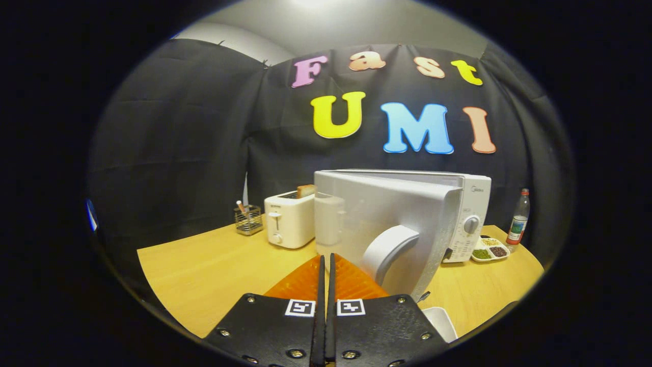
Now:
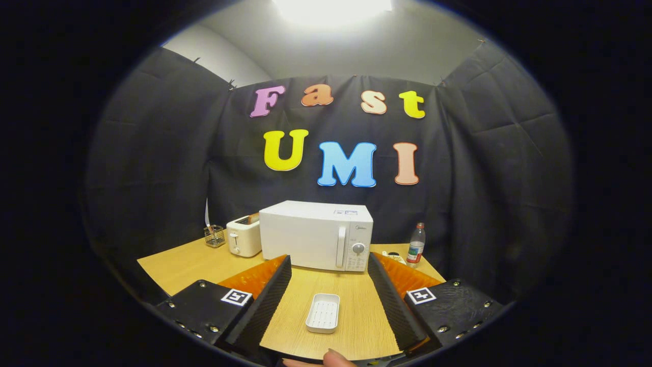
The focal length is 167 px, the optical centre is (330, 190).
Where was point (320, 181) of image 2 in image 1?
[386, 147]
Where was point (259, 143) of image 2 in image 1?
[306, 112]
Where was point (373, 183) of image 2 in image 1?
[450, 149]
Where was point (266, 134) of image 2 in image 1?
[313, 101]
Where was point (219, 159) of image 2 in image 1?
[259, 134]
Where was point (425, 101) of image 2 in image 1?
[477, 70]
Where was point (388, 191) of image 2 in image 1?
[466, 160]
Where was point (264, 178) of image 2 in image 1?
[315, 150]
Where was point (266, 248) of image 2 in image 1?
[321, 234]
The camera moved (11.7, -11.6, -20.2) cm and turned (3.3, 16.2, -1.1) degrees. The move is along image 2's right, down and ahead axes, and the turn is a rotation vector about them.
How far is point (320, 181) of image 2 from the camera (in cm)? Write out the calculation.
Match in image 1: (386, 147)
Lens distortion: too large to triangulate
Depth by eye ≈ 97.5 cm
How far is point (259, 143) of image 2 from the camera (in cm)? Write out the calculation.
Match in image 1: (306, 112)
Lens distortion: too large to triangulate
Depth by eye ≈ 102.8 cm
